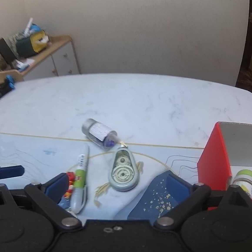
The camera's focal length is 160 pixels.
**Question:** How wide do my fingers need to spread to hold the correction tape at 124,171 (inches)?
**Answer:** 1.9 inches

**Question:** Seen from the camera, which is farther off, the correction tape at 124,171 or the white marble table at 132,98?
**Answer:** the white marble table

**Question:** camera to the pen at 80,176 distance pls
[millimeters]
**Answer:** 269 millimeters

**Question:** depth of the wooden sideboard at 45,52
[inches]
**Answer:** 32.8 inches

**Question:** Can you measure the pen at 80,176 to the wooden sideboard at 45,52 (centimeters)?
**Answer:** 90.9 centimeters

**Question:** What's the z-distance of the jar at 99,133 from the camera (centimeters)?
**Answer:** 30.3 centimeters

